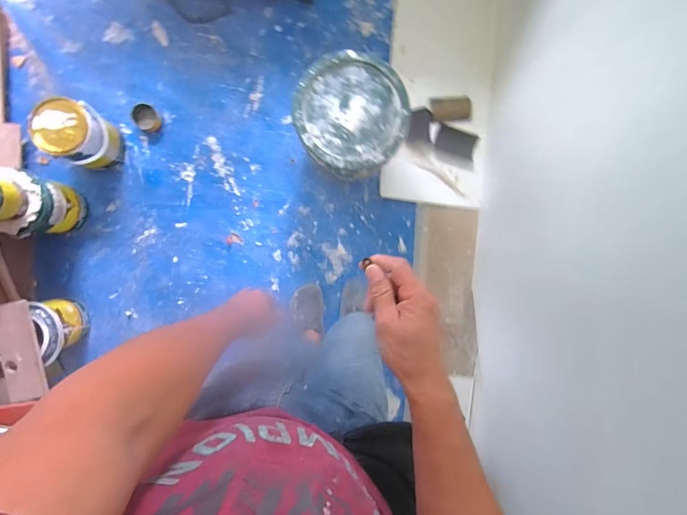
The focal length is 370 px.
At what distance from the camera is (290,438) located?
0.371 meters

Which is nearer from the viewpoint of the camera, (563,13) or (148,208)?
(563,13)

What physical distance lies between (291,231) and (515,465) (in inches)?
36.49

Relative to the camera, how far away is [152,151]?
1.214 meters

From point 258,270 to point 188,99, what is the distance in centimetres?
61.0

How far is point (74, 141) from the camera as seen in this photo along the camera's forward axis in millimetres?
1016

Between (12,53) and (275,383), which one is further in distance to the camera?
(12,53)

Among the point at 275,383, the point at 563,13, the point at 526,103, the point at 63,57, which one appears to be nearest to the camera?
the point at 275,383

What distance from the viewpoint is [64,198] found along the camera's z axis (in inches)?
43.42

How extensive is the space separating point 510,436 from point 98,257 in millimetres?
1351

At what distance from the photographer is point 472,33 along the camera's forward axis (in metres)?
1.237

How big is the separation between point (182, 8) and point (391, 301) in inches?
51.45

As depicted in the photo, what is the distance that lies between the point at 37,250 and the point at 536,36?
163.1cm

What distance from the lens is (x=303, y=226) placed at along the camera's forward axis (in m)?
1.267

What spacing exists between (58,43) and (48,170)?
1.327ft

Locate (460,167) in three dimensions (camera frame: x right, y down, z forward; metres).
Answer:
(0.419, -0.325, 1.328)

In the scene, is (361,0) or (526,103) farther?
(361,0)

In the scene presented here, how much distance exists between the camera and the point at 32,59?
1169 mm

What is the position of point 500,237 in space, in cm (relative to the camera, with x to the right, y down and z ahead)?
(47.6, -6.1, 111.8)

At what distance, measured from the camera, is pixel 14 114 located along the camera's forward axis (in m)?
1.166

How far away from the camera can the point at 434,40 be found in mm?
1231

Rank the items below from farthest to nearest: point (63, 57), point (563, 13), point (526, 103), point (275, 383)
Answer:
point (63, 57) > point (526, 103) > point (563, 13) > point (275, 383)

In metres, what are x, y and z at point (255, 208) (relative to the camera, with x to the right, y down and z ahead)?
(-0.298, -0.167, 1.258)
